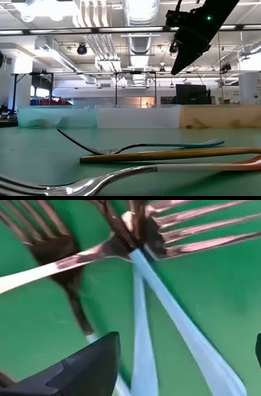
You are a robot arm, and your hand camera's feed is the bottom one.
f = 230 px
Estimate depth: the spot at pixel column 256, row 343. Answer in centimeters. The spot at pixel column 256, row 343 sits about 9.7 cm away.
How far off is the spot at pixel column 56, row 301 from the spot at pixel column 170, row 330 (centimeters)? The distance is about 7.1 cm.
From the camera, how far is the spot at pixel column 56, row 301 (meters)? The camera is 0.148 m from the spot at pixel column 56, row 301.
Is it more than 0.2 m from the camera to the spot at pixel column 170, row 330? No.
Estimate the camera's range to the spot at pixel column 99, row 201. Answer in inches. The camera is 4.5 in from the spot at pixel column 99, row 201.
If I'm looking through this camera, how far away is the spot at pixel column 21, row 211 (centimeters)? About 13.0 cm.
